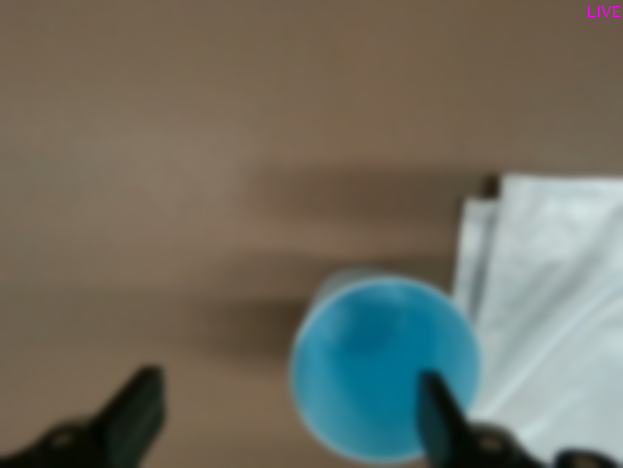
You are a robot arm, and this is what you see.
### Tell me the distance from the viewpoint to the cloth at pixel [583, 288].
24.9 centimetres

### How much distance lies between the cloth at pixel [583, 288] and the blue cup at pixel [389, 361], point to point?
12.3 centimetres

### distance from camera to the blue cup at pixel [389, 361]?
24.3 centimetres

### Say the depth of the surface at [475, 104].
24.1 centimetres

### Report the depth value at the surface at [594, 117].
24.2 centimetres

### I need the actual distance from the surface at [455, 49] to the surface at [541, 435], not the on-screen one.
23.6 centimetres

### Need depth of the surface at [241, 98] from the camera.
23.9 centimetres

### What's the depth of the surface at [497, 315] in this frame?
25.1 centimetres

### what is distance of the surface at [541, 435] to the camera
26.1 centimetres

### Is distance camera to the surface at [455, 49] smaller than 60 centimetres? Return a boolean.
True

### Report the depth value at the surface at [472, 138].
24.3 centimetres

